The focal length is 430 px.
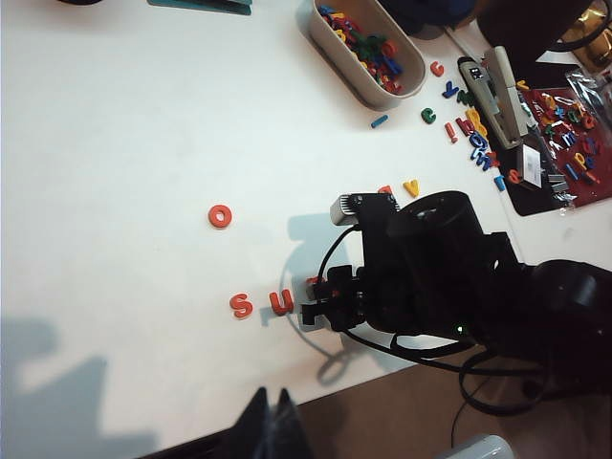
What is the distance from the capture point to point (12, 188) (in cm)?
39.0

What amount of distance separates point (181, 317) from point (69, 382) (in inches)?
4.04

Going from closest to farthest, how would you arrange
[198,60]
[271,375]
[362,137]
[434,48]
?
[271,375] < [198,60] < [362,137] < [434,48]

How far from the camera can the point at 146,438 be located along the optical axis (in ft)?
1.223

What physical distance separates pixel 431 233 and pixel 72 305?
1.019ft

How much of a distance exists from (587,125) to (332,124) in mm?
550

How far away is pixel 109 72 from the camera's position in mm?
463

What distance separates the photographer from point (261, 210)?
0.488m

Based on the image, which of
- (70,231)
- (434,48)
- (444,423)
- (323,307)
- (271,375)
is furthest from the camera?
(444,423)

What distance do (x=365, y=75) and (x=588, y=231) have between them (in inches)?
18.87

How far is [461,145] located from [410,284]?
1.281ft

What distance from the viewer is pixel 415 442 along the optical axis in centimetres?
121.9

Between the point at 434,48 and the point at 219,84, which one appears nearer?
the point at 219,84

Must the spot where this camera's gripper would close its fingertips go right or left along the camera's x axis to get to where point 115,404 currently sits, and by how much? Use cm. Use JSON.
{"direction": "left", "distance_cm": 16.0}

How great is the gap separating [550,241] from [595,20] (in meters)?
0.493

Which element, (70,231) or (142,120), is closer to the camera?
(70,231)

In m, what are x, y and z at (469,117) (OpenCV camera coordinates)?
(0.246, -0.181, 0.693)

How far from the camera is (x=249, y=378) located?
1.392 feet

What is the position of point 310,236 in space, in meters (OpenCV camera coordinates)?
(-0.005, 0.007, 0.504)

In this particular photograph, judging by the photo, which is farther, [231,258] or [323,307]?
[231,258]

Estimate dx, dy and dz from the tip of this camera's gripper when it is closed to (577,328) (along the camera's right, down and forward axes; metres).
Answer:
(0.158, 0.017, 0.151)

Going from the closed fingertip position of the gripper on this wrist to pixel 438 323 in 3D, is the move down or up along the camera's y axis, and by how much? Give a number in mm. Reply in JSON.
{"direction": "down", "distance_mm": 30}

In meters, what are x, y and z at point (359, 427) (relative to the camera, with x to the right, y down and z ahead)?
(0.119, 0.525, 1.161)

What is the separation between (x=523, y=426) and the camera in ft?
4.576

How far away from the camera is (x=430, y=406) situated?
4.174ft

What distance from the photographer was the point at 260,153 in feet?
1.676

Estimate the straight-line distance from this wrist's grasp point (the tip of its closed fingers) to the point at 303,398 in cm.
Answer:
37.0
